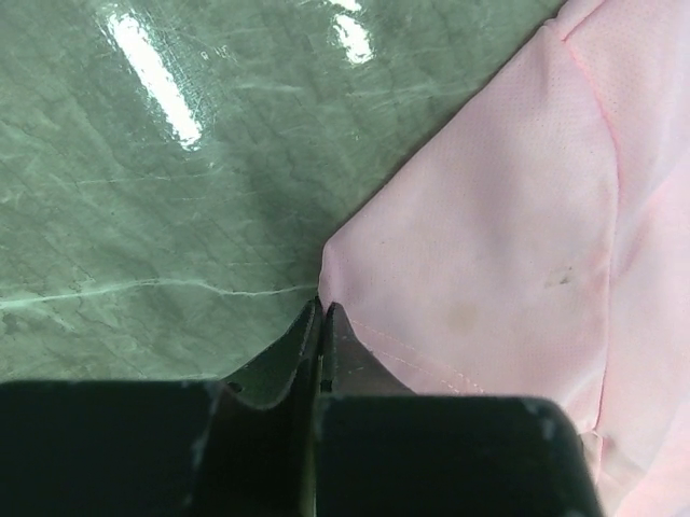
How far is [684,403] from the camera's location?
0.669ft

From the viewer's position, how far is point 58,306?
14.5 cm

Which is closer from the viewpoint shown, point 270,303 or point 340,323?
point 340,323

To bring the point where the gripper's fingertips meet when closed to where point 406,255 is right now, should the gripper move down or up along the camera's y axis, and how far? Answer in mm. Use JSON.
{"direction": "up", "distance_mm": 20}

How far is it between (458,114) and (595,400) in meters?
0.15

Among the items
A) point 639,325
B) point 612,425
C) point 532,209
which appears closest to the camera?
point 532,209

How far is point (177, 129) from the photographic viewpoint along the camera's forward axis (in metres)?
0.12

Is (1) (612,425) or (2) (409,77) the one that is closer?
(2) (409,77)

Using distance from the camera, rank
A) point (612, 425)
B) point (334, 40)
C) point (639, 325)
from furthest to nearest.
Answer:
point (612, 425), point (639, 325), point (334, 40)

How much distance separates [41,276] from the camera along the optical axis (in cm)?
13.9

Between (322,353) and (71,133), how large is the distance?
0.10m

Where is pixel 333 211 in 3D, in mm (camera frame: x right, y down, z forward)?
(-3, -17, 144)

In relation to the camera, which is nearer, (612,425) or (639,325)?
(639,325)

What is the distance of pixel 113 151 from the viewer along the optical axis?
125 millimetres

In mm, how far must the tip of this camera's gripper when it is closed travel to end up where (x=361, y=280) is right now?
17

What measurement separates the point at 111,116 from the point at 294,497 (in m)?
0.11

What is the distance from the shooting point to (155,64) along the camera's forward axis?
0.12m

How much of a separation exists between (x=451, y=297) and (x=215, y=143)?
10.1 cm

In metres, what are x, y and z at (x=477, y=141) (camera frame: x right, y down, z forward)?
(0.044, -0.039, 0.138)

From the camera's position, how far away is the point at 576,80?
133 mm

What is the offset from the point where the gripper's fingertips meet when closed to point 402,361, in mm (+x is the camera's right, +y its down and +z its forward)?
(30, 23, 24)

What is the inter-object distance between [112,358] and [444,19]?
6.37 inches

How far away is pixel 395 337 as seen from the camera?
168 millimetres

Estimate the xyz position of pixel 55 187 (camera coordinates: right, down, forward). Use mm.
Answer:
(-88, -22, 128)

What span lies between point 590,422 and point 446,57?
17.6cm

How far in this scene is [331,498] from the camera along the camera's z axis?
0.03 meters

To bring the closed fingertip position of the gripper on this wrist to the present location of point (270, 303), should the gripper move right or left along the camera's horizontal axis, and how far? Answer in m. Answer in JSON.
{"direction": "left", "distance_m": 0.021}
